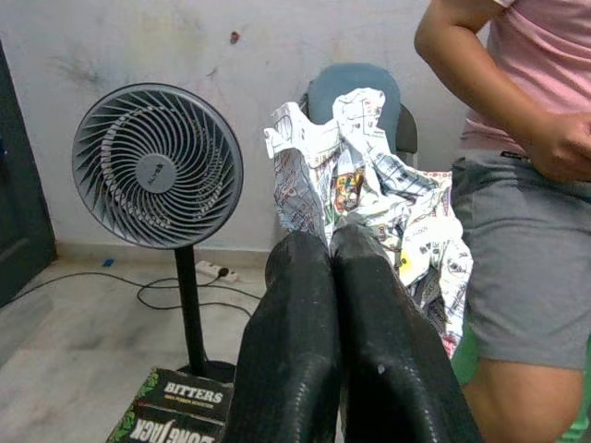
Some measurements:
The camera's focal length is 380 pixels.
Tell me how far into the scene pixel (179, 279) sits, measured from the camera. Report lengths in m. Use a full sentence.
Pixel (179, 279) has a depth from the camera of 0.798 m.

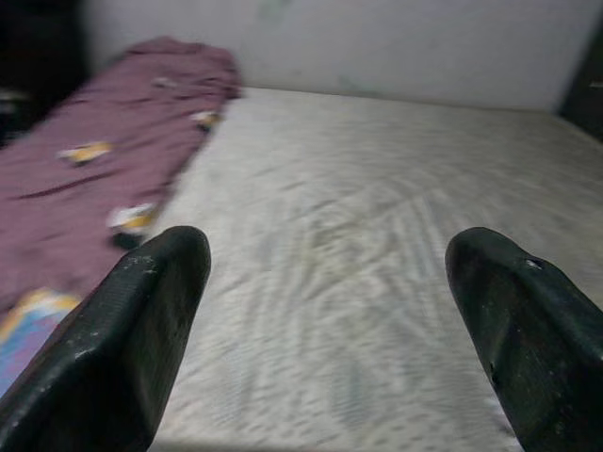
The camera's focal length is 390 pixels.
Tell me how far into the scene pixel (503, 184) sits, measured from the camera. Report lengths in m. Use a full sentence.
Pixel (503, 184) has a depth from the camera of 0.987 m.

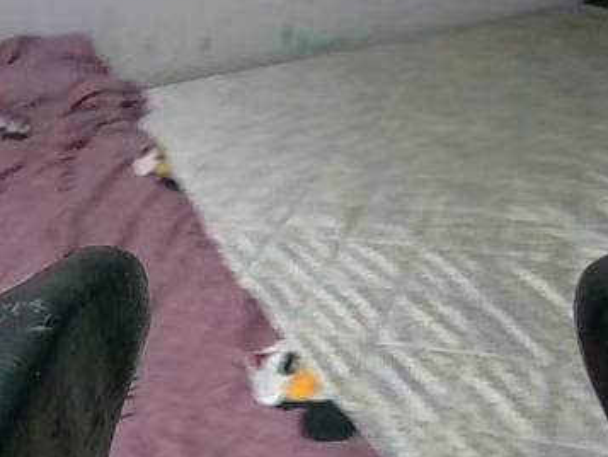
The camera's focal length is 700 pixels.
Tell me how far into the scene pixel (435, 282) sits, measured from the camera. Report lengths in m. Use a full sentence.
Pixel (435, 282) has a depth from the camera of 0.791 m.

